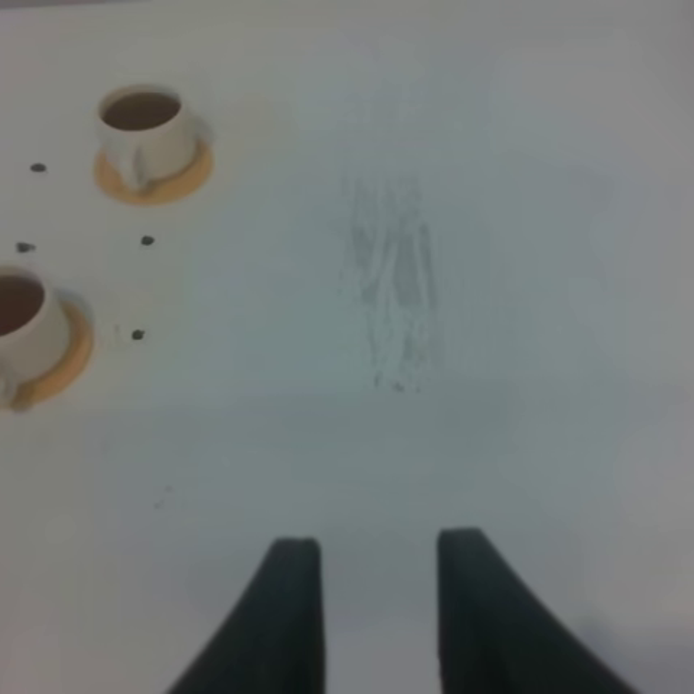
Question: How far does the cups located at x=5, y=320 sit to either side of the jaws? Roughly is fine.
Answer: 148 millimeters to the left

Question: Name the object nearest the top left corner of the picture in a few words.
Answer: A white cup of dark liquid

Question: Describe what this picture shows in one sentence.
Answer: Two white cups of dark liquid on round tan coasters sit at the left of a pale, scuffed surface with a few small dark specks, while two dark gripper fingers reach in from the bottom.

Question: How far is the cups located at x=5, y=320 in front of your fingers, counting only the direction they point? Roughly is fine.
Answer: 264 millimeters

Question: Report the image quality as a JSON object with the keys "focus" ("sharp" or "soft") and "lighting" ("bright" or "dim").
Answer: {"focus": "soft", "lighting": "dim"}

